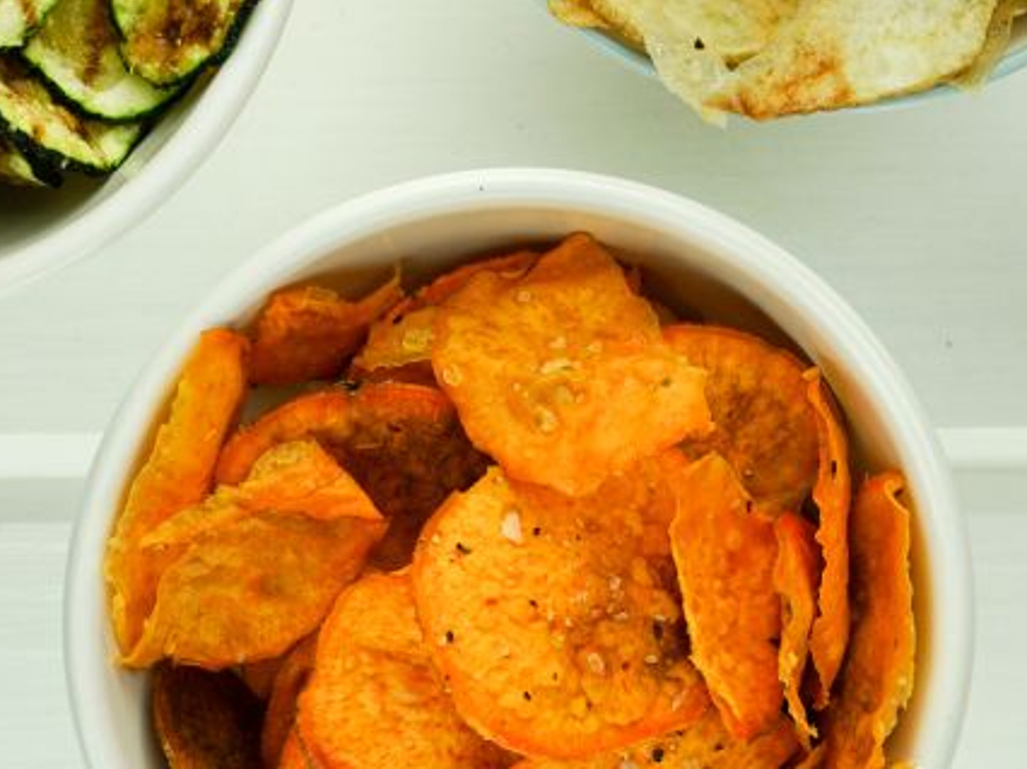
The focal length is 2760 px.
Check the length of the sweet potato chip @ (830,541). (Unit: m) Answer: 0.043 m
